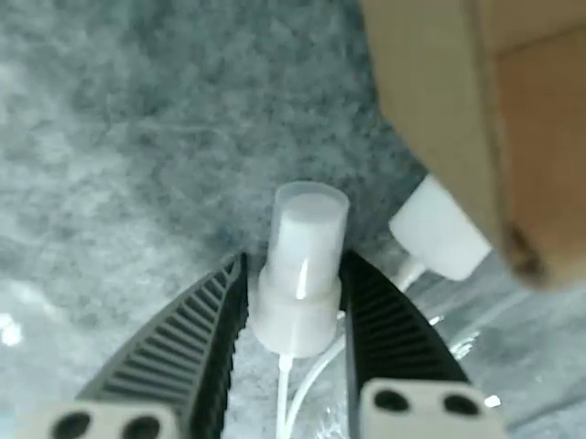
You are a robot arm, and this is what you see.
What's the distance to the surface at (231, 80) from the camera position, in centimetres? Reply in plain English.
The z-distance from the camera to the surface at (231, 80) is 9.8 cm.
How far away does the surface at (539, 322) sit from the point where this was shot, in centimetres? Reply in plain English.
From the viewpoint of this photo, the surface at (539, 322) is 15.4 cm away.
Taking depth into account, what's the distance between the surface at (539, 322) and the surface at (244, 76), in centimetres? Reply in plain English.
From the surface at (539, 322) to the surface at (244, 76) it is 13.8 cm.
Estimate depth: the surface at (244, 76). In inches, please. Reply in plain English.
From where the picture was taken, the surface at (244, 76) is about 3.9 in away.
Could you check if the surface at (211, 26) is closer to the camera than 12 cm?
yes
